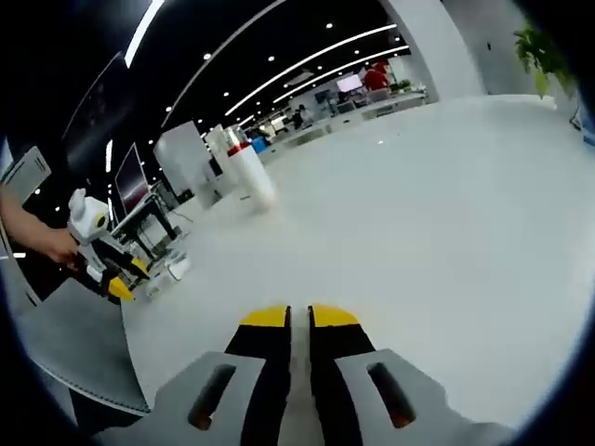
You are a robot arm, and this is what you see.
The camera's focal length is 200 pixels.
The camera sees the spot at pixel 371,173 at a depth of 0.294 meters.
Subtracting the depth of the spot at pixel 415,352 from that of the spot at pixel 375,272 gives 0.063 meters.
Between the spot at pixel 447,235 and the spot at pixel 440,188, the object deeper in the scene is the spot at pixel 440,188.
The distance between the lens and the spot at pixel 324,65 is 4.611 meters.
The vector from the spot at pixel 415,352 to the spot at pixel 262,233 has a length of 0.251 meters.
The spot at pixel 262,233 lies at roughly 0.289 meters from the camera.
